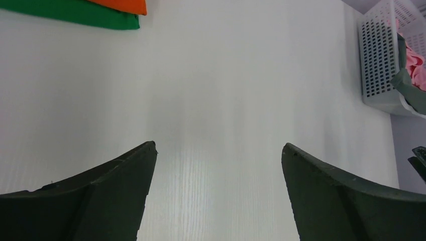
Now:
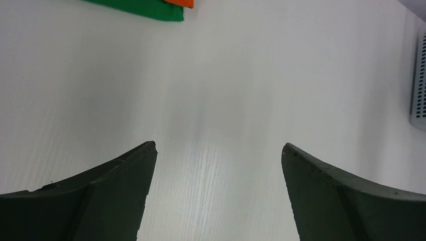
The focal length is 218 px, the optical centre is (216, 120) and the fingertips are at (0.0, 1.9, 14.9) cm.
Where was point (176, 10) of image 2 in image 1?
[131, 19]
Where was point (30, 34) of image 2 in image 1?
out of view
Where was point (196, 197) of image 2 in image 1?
[174, 196]
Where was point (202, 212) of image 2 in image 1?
[182, 209]
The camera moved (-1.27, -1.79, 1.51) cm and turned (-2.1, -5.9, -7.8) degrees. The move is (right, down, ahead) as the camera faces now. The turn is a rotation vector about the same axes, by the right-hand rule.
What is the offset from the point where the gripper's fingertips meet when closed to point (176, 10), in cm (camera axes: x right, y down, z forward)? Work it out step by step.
Same point in image 1: (131, 19)
Lens distortion: small
Corrected for the turn = (131, 19) rotated by (2.1, 5.9, 7.8) degrees = (169, 3)
Shift in x = 169 - 176 = -7 px, too small to triangulate
Depth ≈ 28.8 cm
Right of the camera = (x - centre x) · depth / focal length = (176 - 216) · 28.8 / 218 = -5.3 cm
Down from the camera = (y - centre y) · depth / focal length = (10 - 120) · 28.8 / 218 = -14.5 cm
From the fingertips = (right, down, depth) - fingertips = (-5.3, -14.5, 28.8) - (0.0, 1.9, 14.9) = (-5.3, -16.4, 13.9) cm
If I closed now, would that point be between the fingertips? no
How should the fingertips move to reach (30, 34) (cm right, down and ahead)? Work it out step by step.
Same point in image 1: out of view, so can't triangulate
Depth ≈ 23.3 cm
Right of the camera ≈ -20.2 cm
Down from the camera ≈ -9.3 cm
From the fingertips = (right, down, depth) - fingertips = (-20.2, -9.3, 23.3) - (0.0, 1.9, 14.9) = (-20.2, -11.2, 8.4) cm
If I closed now, would that point be between the fingertips? no
